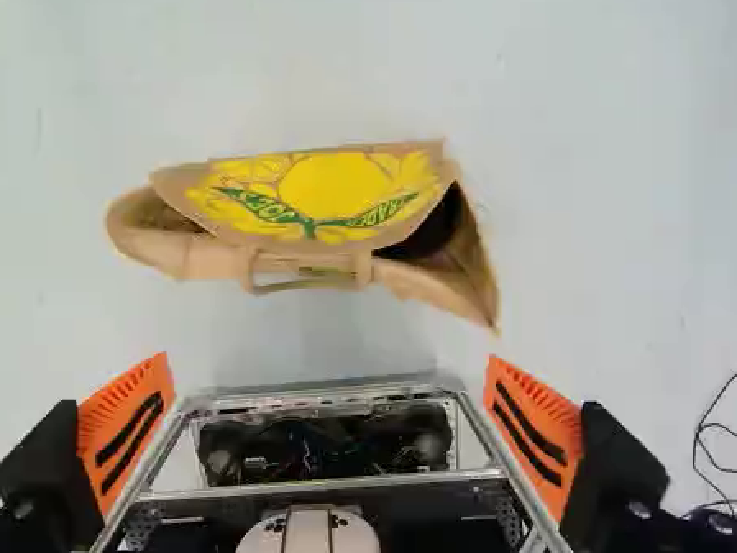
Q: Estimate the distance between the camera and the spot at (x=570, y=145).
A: 29.6 inches.
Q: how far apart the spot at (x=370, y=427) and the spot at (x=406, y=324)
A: 8.4 inches.
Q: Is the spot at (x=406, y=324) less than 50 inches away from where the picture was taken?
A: Yes.
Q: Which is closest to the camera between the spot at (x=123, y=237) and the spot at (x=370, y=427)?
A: The spot at (x=123, y=237).
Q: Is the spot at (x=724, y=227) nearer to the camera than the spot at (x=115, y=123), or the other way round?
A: The spot at (x=115, y=123).
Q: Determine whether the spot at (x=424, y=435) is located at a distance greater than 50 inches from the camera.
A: No.
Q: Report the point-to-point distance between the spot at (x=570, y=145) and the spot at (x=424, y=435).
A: 23.1 inches.
